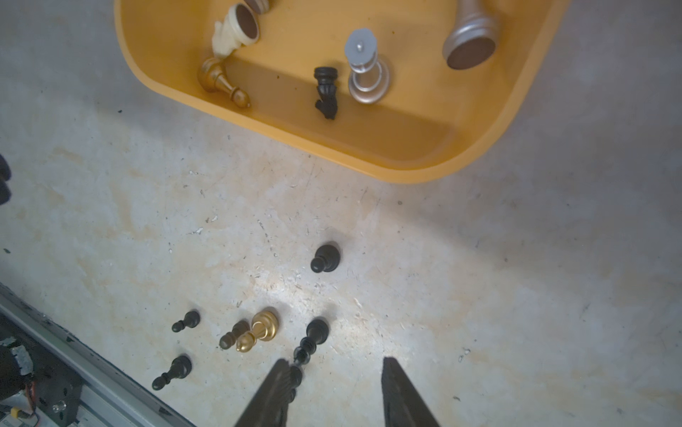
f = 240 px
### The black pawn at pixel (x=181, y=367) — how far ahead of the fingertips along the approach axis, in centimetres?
9.4 cm

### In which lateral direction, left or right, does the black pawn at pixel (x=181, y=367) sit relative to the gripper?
Left

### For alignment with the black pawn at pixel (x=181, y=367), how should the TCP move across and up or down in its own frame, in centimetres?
Left by 16.1 cm, down by 14.4 cm

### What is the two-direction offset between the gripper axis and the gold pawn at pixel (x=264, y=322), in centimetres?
Left by 6.6 cm, down by 8.0 cm

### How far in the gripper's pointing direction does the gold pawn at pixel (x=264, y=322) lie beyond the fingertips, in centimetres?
8.9 cm

